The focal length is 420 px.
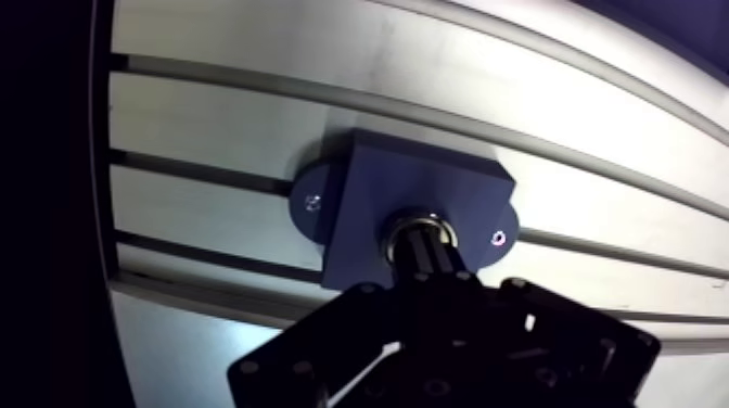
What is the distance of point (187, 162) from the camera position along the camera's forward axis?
20.1 cm

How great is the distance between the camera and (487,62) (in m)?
0.174

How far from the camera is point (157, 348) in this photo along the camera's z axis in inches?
9.45

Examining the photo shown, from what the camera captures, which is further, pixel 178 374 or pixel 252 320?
pixel 178 374

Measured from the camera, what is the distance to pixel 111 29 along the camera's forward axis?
0.530ft

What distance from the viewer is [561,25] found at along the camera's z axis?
0.164 meters

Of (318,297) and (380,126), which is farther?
(318,297)

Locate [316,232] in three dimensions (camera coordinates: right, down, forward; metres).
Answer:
(-0.016, 0.012, 0.202)

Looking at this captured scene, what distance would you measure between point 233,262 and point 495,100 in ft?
0.531

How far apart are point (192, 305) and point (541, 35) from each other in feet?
0.773

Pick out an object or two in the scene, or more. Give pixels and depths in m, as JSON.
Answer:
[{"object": "desk", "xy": [206, 113], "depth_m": 0.184}, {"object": "housing", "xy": [363, 195], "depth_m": 0.178}, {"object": "bearing", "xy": [416, 219], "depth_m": 0.178}]

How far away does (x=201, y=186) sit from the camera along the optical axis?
20.1 cm

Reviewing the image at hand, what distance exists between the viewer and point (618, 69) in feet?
0.577

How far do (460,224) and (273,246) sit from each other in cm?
9.7

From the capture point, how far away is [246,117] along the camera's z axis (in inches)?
7.30

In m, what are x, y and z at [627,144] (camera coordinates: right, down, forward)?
(0.155, -0.035, 0.192)

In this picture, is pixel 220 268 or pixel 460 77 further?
pixel 220 268

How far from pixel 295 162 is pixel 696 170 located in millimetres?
251
